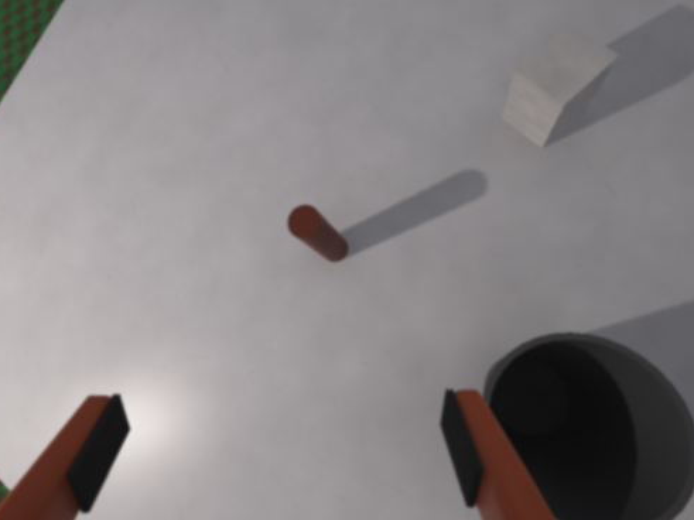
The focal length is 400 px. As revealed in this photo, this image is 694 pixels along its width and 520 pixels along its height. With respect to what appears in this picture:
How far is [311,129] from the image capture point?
35.3cm

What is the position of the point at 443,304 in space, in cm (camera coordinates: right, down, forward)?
(6.9, 3.2, 30.0)

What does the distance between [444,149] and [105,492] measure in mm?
395

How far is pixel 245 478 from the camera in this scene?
0.307 m

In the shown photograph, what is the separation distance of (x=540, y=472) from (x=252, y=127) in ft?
1.097

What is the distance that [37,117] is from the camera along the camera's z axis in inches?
17.23

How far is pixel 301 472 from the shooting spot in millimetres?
299

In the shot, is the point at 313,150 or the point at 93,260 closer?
the point at 313,150

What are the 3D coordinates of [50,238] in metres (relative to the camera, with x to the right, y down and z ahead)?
(-0.310, -0.023, 0.397)

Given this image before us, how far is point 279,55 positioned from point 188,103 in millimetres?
105

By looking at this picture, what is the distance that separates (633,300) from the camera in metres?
0.274

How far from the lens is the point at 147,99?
0.404 meters

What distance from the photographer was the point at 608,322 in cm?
27.5

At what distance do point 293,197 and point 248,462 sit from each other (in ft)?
0.700

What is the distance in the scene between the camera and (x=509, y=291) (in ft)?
0.956
